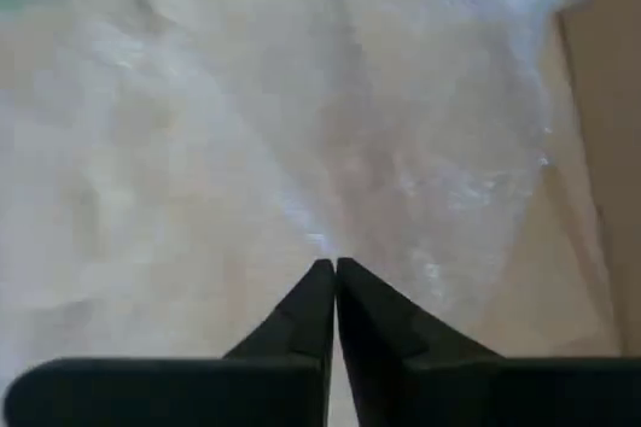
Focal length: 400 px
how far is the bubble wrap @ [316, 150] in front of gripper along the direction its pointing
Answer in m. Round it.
0.14
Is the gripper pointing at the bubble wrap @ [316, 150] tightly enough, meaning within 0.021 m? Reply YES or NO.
YES
